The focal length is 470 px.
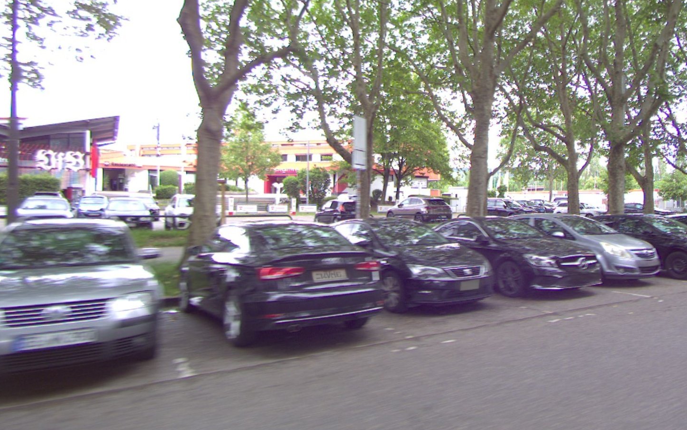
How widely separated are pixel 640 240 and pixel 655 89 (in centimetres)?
749

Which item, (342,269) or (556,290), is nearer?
(342,269)

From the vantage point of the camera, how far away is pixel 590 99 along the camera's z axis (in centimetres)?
3071

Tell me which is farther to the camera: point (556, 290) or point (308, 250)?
point (556, 290)

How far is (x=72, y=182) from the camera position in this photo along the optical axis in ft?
121

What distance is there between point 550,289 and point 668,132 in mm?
33165

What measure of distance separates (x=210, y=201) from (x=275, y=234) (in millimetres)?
4388

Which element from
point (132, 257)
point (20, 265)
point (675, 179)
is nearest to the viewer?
point (20, 265)

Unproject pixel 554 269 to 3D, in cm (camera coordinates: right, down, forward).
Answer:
(351, 87, 753)

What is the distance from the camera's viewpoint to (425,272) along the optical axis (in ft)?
22.1

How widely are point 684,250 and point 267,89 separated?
18.8 meters

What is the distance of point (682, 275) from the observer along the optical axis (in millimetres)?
9635

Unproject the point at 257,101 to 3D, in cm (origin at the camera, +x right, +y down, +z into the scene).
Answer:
(-418, -536, 2322)

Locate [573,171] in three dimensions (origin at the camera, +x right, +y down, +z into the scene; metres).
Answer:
(12.88, -2.32, 24.98)

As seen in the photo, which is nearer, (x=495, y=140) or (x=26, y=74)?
(x=26, y=74)

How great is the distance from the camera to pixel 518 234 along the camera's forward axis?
342 inches

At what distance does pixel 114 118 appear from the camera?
39.2m

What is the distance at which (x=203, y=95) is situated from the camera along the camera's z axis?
961 cm

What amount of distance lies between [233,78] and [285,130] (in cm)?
1600

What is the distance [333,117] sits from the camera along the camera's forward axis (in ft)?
89.2

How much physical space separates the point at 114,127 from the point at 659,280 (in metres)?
41.5

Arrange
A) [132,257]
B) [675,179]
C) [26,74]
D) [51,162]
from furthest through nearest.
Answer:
[675,179] → [51,162] → [26,74] → [132,257]

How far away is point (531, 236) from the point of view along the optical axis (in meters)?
8.46
